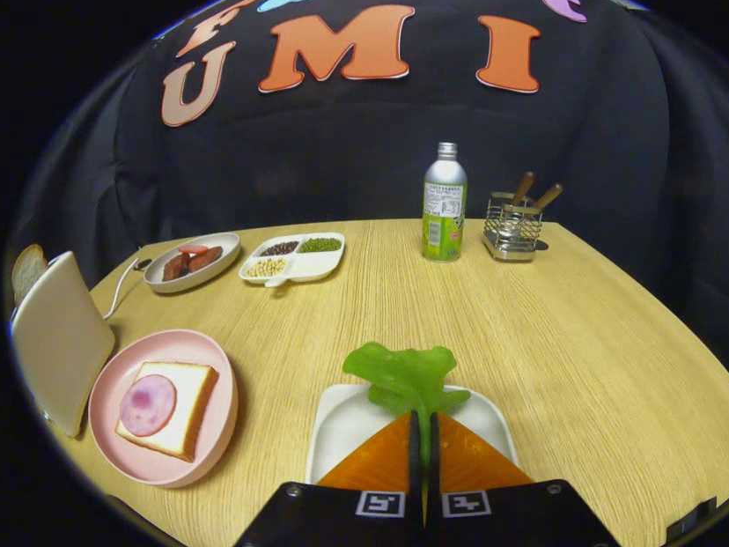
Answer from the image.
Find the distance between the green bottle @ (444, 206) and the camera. 40.7 centimetres
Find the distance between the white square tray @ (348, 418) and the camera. 20.0 centimetres
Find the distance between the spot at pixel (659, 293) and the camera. 52.8 centimetres
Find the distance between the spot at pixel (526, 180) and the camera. 31.7 centimetres
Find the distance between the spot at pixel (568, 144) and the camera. 54.7 centimetres
